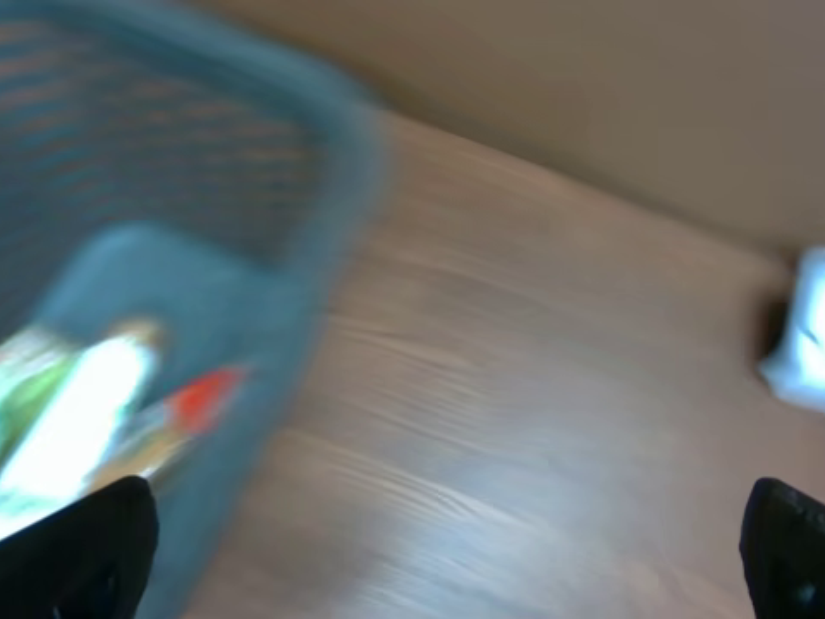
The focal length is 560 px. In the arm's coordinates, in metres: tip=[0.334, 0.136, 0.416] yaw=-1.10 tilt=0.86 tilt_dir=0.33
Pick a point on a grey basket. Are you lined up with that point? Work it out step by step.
Grey basket: pixel (91, 114)
Going straight down, the gripper lands at: (360, 537)
Gap right in the image ≈ -0.213 m
Gap up in the image ≈ 0.276 m
Image right, in the arm's axes = (cos(yaw), sin(yaw)) = (cos(-1.10), sin(-1.10)) = (0.454, -0.891)
Image up, in the arm's axes = (-sin(yaw), cos(yaw)) = (0.891, 0.454)
Move = gap right · image right + gap up · image up = -0.213 · (0.454, -0.891) + 0.276 · (0.891, 0.454) = (0.149, 0.315) m
Goal = tip + move = (0.334, 0.136) + (0.149, 0.315) = (0.483, 0.451) m
Distance to move = √(0.149² + 0.315²) = 0.348 m
Lined up (within 0.02 m)? 0.348 ≥ 0.02, so no
